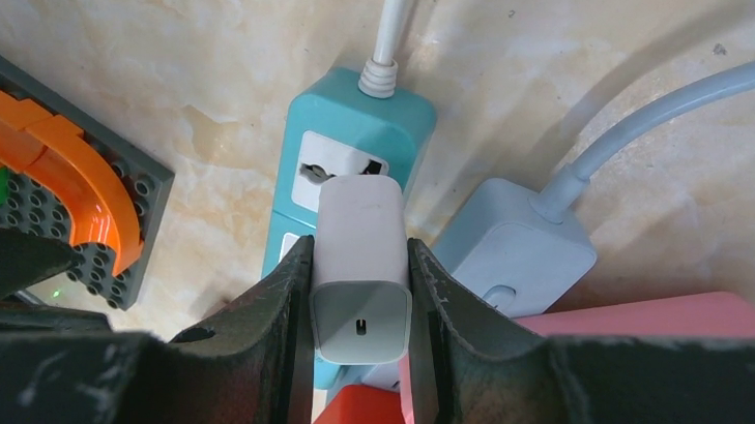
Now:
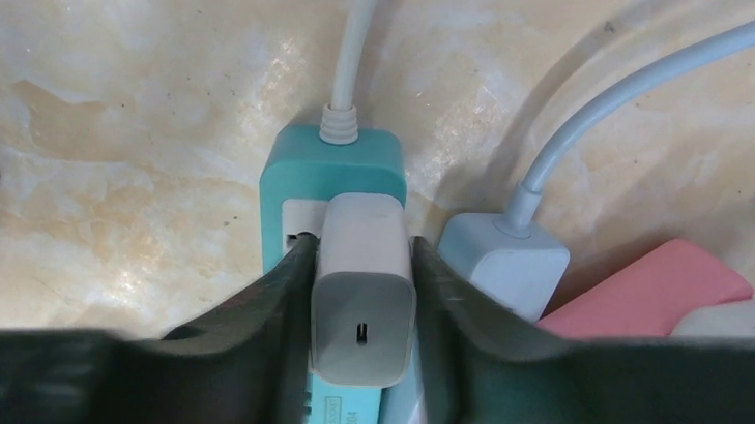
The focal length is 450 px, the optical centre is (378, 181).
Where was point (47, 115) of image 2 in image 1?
[203, 131]
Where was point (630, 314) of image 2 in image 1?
hidden
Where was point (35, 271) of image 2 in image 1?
[197, 247]
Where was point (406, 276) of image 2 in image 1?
moved
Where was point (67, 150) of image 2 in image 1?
[216, 158]
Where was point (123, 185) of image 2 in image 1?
[254, 188]
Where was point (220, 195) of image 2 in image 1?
hidden
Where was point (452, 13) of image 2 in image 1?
[531, 43]
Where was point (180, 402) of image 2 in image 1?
on the gripper
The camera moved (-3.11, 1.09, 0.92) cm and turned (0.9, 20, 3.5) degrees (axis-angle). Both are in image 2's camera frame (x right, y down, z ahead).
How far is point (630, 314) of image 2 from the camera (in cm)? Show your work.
Same point in image 1: hidden, so can't triangulate
Estimated depth ≈ 18.0 cm
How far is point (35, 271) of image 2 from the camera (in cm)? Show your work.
Same point in image 1: (197, 247)
Lens distortion: small
Without the rotation = (197, 247) rotated by (-0.9, -20, -3.5) degrees = (-20, 291)
Disparity in x = -20 − 35 = -55 px
Pixels from centre = -20 − 378 = -398 px
Depth = (focal length × move right − pixels from centre × move ahead) ÷ disparity = (450 × (-3.11) − (-398) × 0.92) ÷ (-55) = (-1399.5 − (-366.16)) ÷ (-55) = -1033.34 ÷ (-55) = 18.8 cm
